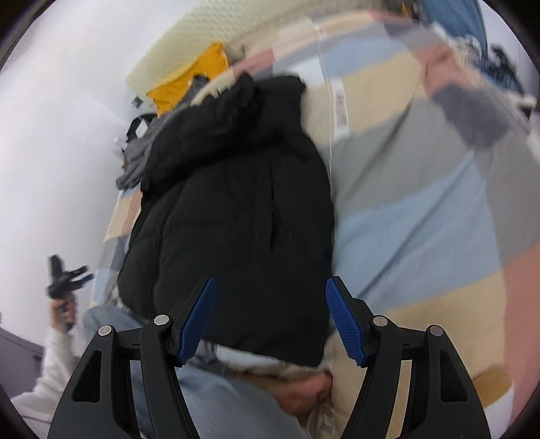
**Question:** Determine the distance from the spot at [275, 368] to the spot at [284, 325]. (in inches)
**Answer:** About 3.7 in.

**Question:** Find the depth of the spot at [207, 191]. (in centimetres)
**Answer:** Roughly 34.3 cm.

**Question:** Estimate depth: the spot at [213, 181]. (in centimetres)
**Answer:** The camera is 35.3 cm from the spot at [213, 181].

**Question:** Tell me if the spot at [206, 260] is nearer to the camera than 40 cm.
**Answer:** yes

